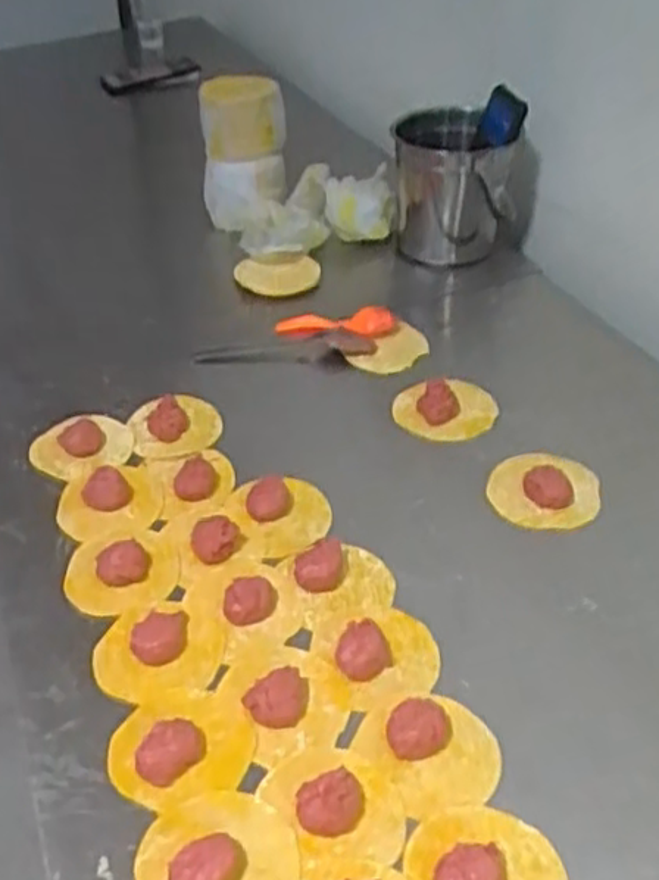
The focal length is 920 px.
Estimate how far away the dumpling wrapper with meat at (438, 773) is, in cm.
53.9
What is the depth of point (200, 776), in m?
0.542
